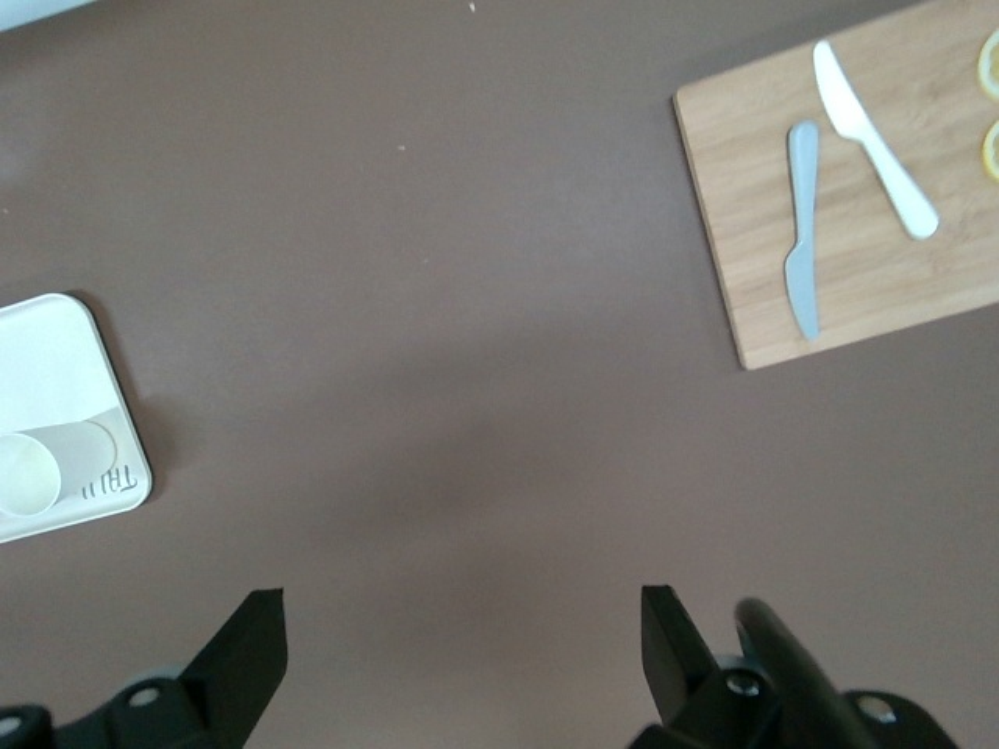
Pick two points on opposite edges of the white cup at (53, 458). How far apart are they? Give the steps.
Physical span ≈ 7.0 cm
Edge pixels: (48, 426), (61, 498)
Span in pixels = √((61 - 48)² + (498 - 426)²) = 73 px
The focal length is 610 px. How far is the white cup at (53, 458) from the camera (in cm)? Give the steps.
Depth = focal length · physical span / span in pixels = 610 · 7.0 / 73 = 58.5 cm
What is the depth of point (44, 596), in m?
0.63
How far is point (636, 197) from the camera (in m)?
0.51
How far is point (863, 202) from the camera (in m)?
0.48
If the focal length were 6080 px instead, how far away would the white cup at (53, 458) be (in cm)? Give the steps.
Depth = focal length · physical span / span in pixels = 6080 · 7.0 / 73 = 583.0 cm
